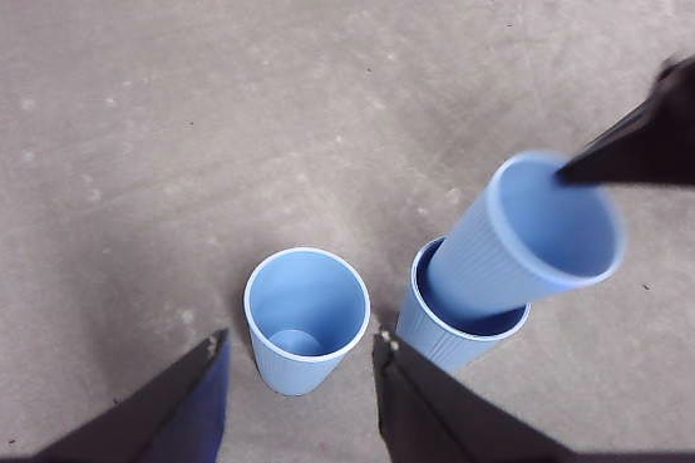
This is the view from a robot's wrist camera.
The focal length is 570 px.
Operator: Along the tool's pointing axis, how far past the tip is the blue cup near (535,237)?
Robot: 0.25 metres forward.
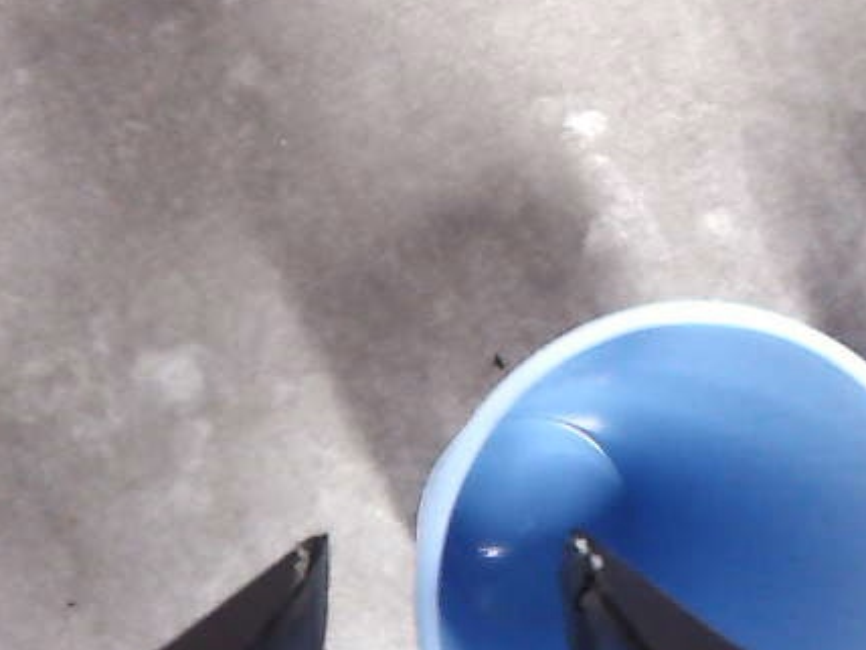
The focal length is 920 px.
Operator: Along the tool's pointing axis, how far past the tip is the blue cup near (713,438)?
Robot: 0.06 metres forward.
